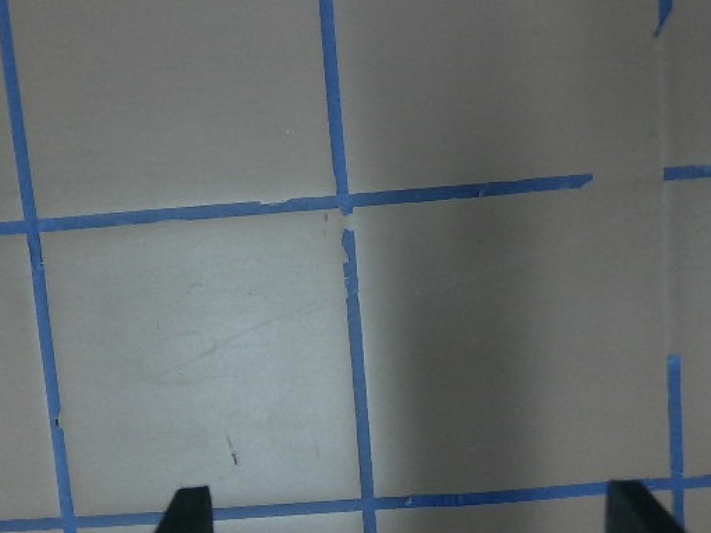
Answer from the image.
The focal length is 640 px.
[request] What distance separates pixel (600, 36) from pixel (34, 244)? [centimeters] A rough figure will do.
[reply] about 45cm
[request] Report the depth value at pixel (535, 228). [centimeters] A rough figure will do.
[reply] about 48cm
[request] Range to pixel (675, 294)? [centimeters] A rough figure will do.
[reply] about 49cm
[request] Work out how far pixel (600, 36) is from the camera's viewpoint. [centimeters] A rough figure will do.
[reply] about 47cm
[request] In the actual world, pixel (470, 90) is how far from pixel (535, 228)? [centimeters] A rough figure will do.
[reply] about 11cm
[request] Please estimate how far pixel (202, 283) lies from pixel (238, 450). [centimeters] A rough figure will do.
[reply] about 13cm
